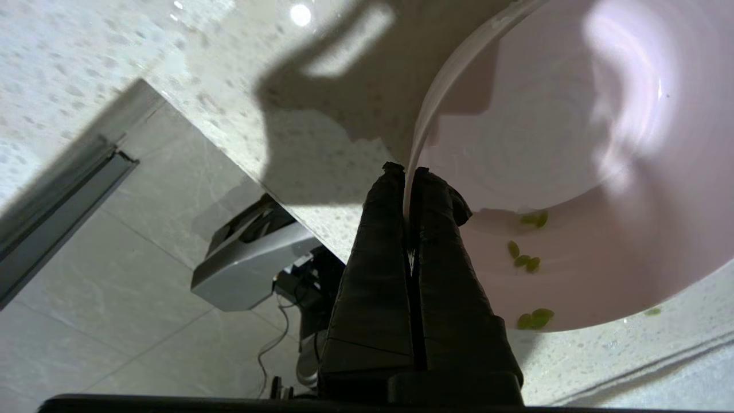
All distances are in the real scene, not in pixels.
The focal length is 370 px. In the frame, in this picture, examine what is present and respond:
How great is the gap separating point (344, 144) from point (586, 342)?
0.705ft

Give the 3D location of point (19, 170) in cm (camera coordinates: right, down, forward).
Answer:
(-13.5, -1.7, 14.3)

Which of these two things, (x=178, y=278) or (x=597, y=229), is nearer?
(x=597, y=229)

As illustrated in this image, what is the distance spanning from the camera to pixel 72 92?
127 mm

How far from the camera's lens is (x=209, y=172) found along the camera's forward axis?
1135mm

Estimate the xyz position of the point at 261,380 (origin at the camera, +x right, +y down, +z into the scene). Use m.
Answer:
(-0.524, 0.822, 1.829)

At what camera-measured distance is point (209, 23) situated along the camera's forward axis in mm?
118

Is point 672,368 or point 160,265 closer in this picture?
point 672,368

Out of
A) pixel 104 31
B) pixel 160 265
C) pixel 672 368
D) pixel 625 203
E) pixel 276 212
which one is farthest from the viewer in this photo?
pixel 160 265

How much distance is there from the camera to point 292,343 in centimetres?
166.0

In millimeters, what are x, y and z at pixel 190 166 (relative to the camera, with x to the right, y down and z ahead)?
(-536, -140, 1121)

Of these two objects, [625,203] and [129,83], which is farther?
[625,203]

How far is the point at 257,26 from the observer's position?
0.392 ft

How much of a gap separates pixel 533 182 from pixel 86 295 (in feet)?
5.852

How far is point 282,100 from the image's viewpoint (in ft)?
0.438

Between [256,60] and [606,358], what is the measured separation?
0.943 ft

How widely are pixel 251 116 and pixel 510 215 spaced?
127 millimetres

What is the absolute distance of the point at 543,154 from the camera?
0.541 feet

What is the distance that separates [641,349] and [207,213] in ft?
3.971

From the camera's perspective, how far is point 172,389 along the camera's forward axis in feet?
6.031

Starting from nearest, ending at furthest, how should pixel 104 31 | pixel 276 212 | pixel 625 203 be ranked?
1. pixel 104 31
2. pixel 625 203
3. pixel 276 212

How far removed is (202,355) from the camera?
1707mm
